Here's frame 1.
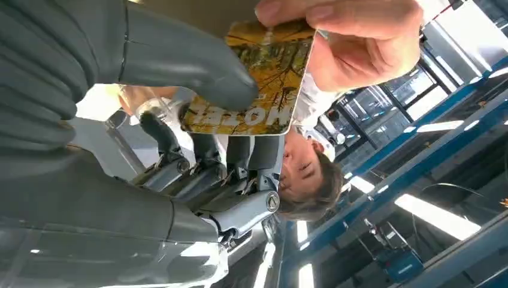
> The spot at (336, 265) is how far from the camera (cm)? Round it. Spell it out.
three hundred fifty-nine centimetres
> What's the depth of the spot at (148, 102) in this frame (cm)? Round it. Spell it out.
fifty-five centimetres
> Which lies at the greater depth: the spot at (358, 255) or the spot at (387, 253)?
the spot at (358, 255)
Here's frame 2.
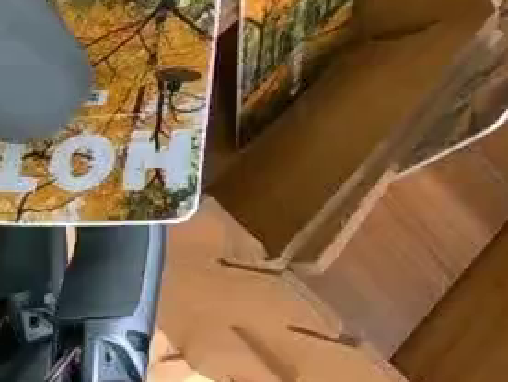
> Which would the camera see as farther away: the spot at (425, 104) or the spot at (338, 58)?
the spot at (338, 58)
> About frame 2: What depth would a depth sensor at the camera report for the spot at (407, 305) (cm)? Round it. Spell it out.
twenty-seven centimetres
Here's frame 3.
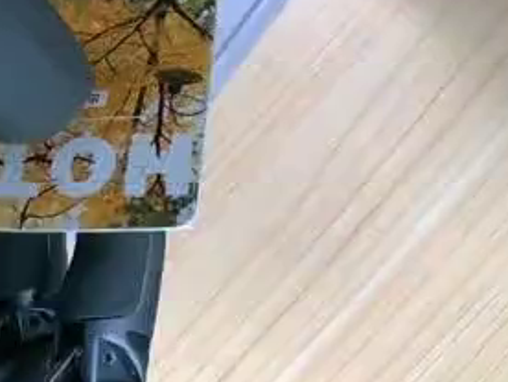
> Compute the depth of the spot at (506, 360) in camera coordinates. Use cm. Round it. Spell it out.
twenty-nine centimetres
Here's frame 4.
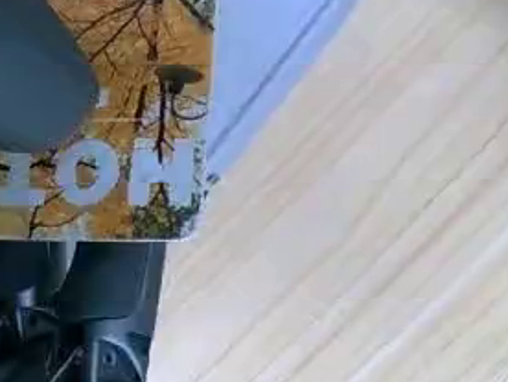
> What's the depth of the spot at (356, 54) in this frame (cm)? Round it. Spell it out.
nineteen centimetres
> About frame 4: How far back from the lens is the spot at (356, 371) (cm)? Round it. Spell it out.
twenty-three centimetres
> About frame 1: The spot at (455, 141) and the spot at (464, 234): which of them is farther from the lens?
the spot at (455, 141)
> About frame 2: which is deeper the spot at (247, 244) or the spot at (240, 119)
the spot at (240, 119)
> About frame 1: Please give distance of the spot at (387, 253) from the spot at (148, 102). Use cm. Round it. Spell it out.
two hundred seventeen centimetres
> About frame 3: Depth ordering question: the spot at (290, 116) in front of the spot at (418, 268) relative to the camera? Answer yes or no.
yes
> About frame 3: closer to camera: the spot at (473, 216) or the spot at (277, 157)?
the spot at (277, 157)
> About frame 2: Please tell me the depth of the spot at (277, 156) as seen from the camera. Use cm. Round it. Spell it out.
twenty-five centimetres
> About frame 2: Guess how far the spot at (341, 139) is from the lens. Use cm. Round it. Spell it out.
twenty-four centimetres
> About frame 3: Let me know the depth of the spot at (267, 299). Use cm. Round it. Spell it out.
twenty-four centimetres
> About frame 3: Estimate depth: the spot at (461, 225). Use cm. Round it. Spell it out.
twenty-six centimetres
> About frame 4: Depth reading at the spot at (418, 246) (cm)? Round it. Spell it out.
twenty-two centimetres
